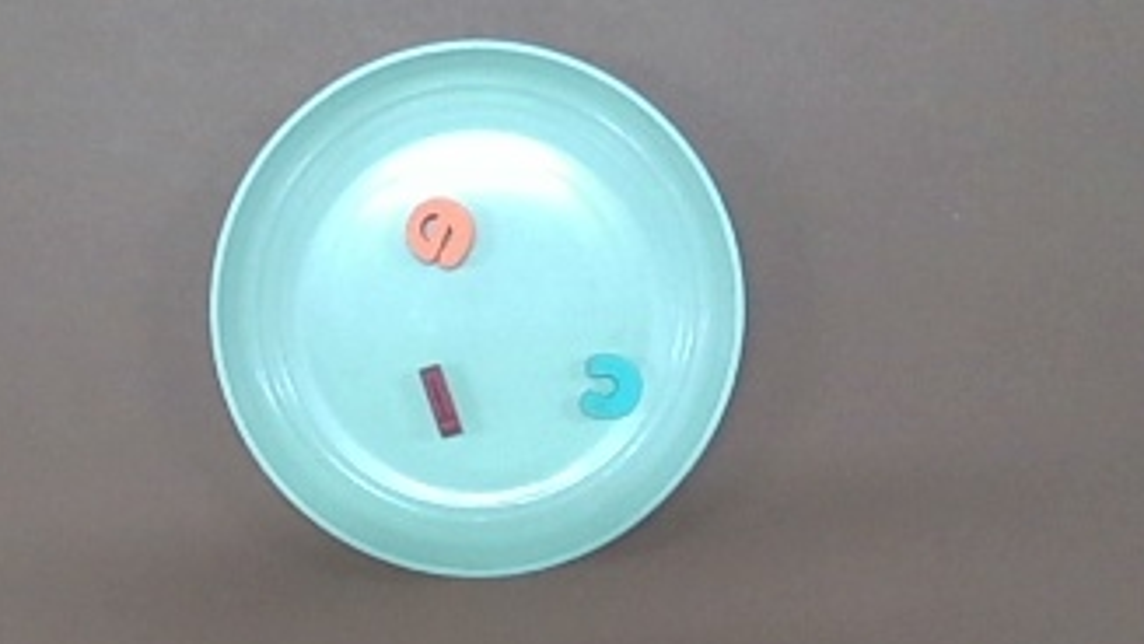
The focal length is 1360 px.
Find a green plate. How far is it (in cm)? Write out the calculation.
Pixel: (477, 418)
Opposite edges: (211, 309), (743, 309)
Span in the image = 743 − 211 = 532 px
Real span ≈ 19.7 cm
Depth = focal length × real span ÷ span in the image = 1360 × 19.7 ÷ 532 = 50.4 cm
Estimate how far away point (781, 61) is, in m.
0.507
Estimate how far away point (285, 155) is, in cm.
49.9
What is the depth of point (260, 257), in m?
0.510
